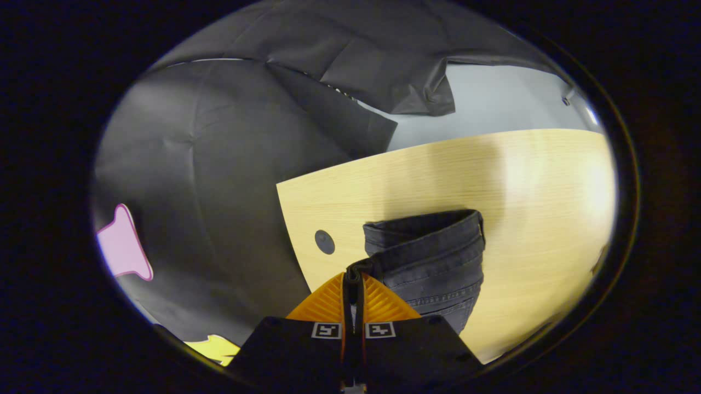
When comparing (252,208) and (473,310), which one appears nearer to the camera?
(473,310)

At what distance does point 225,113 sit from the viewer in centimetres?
25.6

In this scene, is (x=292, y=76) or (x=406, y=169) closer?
(x=406, y=169)

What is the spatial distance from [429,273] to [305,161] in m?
0.386

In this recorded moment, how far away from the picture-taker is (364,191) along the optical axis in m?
0.238

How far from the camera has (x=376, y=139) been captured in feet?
2.707

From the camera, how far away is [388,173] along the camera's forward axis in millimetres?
208

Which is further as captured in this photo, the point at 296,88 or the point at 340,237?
the point at 296,88

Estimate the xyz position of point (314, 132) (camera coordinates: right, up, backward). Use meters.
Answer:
(-0.097, 0.205, -0.419)

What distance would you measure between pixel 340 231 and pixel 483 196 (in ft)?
0.727

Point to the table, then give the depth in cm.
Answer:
[437, 170], 17.0 cm

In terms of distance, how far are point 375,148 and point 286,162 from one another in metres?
0.566

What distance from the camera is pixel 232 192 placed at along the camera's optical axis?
302mm

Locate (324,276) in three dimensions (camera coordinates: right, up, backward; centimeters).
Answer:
(-6.1, -19.4, -36.5)

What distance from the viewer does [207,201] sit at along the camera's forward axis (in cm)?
25.6

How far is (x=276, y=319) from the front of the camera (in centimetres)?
6.2

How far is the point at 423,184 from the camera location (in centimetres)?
18.4

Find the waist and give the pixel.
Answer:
(364, 267)

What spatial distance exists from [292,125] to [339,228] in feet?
0.993
